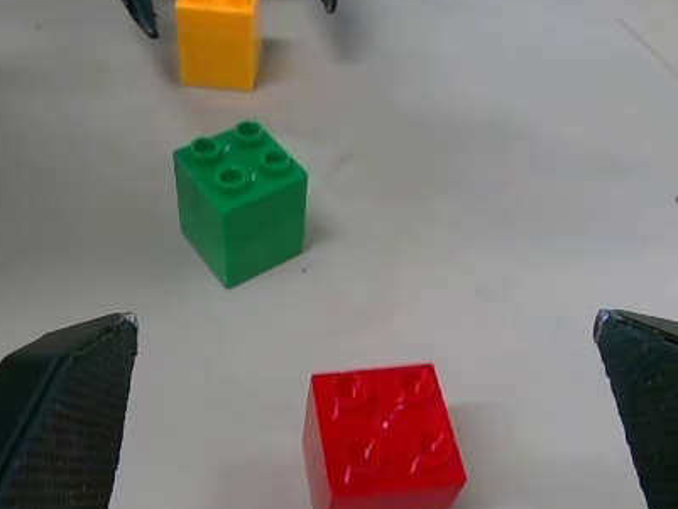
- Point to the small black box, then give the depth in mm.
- No small black box in this image.
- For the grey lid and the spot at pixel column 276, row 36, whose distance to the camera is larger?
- Not visible.
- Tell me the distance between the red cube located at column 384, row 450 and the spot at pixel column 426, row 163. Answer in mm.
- 141 mm.
